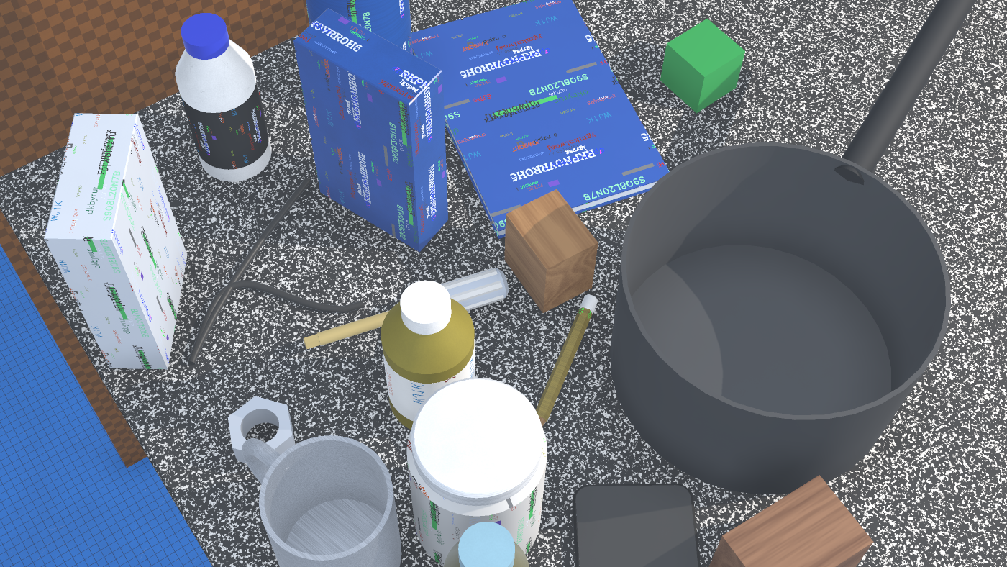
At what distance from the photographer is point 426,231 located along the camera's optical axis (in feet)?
3.017

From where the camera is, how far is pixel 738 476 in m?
0.815

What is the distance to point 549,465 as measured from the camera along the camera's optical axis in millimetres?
844

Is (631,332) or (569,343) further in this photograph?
(569,343)

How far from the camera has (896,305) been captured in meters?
0.865

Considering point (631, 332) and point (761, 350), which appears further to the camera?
point (761, 350)

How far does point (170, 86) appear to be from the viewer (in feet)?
4.220

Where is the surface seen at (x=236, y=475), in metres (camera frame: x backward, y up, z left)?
(-0.837, -0.124, 0.172)

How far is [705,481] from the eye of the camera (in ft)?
2.747

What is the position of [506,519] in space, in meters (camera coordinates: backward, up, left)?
(-0.730, -0.133, -0.002)

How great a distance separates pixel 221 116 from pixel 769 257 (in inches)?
15.68

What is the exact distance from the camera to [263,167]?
3.171ft

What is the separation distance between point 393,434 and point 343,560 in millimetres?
147

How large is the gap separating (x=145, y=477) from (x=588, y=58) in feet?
3.385

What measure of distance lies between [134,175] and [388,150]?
0.162 metres

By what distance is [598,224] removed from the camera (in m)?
0.946

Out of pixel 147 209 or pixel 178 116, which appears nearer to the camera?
pixel 147 209
